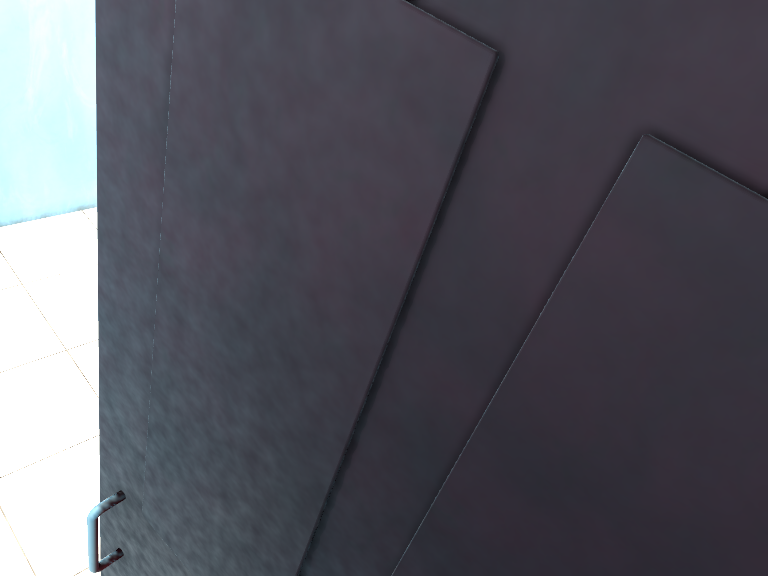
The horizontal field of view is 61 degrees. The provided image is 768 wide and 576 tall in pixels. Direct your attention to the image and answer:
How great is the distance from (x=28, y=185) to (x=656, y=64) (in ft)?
9.738

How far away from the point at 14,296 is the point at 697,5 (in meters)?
2.740

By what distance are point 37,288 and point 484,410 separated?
2.597 metres

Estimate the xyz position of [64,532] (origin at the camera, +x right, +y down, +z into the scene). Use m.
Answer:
(-0.931, 0.712, 1.903)

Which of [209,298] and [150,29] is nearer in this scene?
[150,29]

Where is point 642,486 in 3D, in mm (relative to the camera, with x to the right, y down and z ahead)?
(137, 106, 347)

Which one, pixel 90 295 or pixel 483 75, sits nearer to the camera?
pixel 483 75

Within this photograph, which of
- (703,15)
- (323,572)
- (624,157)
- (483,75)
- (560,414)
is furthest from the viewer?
(323,572)

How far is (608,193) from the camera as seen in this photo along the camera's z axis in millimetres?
308

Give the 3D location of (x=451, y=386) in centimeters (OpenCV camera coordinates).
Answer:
(4.3, 6.3, 42.0)

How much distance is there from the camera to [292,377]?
525 mm

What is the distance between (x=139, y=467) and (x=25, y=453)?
1500mm

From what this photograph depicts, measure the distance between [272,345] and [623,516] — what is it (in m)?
0.289

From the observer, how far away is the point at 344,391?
1.598 ft

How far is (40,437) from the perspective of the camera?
6.910ft

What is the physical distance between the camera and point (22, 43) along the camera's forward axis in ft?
7.819

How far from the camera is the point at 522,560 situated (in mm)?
427

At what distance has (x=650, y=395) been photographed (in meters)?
0.326

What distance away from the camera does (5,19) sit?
2.297m

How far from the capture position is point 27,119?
2.569 m

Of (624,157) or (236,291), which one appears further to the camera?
(236,291)

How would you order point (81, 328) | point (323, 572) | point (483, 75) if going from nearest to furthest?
1. point (483, 75)
2. point (323, 572)
3. point (81, 328)

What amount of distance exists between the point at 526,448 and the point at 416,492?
0.123 meters
